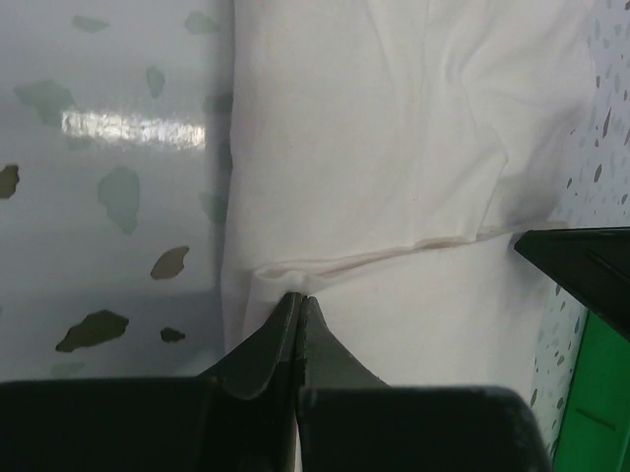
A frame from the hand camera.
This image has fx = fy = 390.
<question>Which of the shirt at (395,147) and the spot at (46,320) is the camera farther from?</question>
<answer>Farther: the shirt at (395,147)</answer>
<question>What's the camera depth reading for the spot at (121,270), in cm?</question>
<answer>11.6 centimeters, roughly.</answer>
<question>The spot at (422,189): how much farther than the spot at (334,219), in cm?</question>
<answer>The spot at (422,189) sits 3.4 centimeters further back.</answer>
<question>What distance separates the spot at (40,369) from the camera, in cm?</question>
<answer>I'd estimate 10.8 centimeters.</answer>
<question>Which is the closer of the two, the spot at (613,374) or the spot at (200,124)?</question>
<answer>The nearer one is the spot at (200,124).</answer>
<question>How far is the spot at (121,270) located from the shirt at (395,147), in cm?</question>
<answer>I'd say 12.2 centimeters.</answer>
